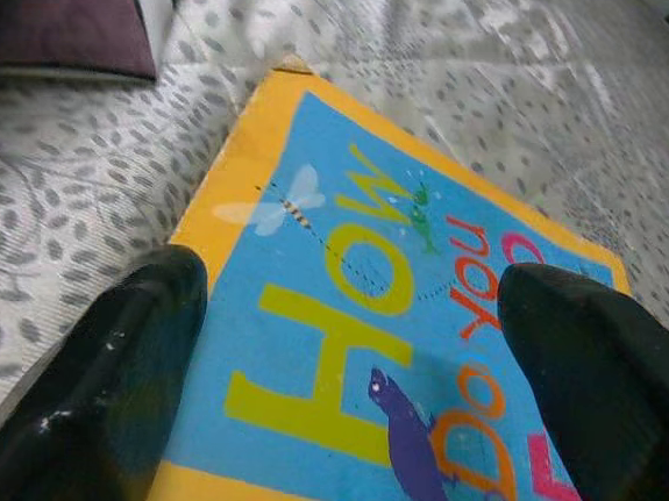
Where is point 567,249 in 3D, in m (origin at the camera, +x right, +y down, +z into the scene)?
(0.112, -0.001, 0.228)

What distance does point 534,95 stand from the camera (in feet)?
1.108

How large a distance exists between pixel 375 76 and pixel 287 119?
0.267 ft

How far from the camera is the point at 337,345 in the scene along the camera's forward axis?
118mm

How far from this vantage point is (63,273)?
0.341ft

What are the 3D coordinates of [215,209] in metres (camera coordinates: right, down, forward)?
(-0.033, -0.011, 0.128)

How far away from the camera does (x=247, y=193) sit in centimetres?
13.6

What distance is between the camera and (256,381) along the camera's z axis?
0.102 meters

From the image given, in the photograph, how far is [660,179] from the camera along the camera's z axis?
40.2 centimetres

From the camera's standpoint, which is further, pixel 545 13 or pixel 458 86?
pixel 545 13

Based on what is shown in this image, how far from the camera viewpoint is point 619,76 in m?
0.554

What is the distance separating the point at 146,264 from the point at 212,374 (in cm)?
2.8

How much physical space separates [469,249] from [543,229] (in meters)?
0.071

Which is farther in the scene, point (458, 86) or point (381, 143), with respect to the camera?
point (458, 86)

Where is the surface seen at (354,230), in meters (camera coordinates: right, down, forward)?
(0.006, -0.006, 0.147)

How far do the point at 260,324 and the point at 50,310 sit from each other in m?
0.045

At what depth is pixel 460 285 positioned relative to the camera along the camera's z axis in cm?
15.9

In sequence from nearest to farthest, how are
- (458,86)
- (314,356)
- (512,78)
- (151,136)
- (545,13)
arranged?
(314,356) → (151,136) → (458,86) → (512,78) → (545,13)

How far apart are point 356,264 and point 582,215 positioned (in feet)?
0.624

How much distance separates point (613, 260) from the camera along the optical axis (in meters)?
0.251

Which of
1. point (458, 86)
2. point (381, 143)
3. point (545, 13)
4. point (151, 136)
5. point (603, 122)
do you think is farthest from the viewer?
point (545, 13)

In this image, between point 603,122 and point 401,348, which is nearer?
point 401,348

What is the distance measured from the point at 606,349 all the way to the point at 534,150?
242mm
